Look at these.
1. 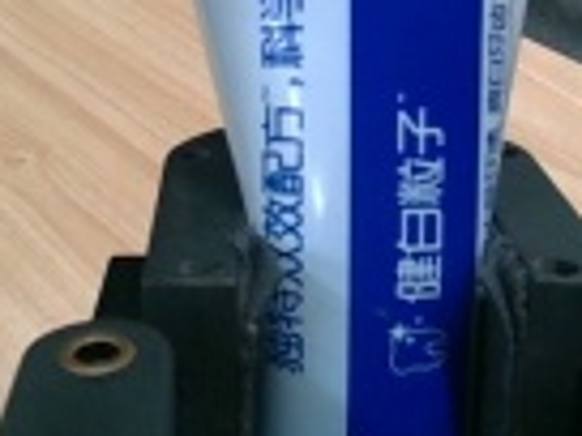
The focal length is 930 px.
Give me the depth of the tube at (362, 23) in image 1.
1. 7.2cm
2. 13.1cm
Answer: 1
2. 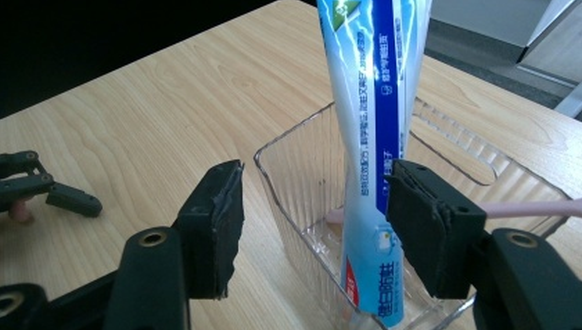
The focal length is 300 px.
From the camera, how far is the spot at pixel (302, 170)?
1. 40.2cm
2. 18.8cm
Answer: 2
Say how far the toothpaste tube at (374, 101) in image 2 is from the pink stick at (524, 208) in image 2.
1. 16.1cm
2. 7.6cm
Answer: 2
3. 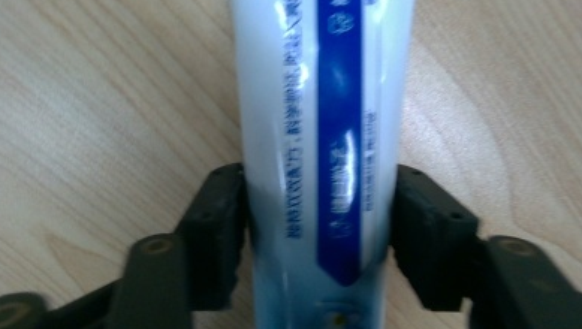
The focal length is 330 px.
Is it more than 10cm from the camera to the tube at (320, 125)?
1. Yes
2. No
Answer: 2
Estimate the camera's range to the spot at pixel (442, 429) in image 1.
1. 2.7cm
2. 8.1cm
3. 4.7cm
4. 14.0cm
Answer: 2
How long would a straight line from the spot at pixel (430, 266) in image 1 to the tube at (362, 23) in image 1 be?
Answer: 2.1cm
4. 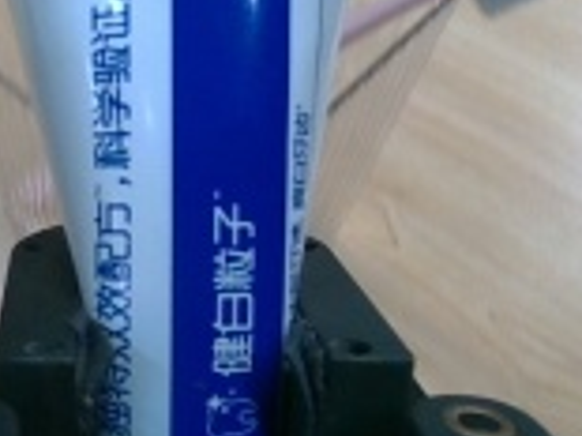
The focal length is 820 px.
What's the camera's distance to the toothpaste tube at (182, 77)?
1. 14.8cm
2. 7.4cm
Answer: 2
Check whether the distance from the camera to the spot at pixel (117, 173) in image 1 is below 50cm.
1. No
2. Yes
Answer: 2
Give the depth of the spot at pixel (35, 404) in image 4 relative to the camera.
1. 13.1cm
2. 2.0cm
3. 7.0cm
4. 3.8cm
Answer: 3
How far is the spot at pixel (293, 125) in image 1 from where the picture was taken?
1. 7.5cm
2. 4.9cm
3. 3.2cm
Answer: 1
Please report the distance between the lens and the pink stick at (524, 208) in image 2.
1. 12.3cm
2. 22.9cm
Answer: 1
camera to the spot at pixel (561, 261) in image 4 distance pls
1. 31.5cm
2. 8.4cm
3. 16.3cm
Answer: 1
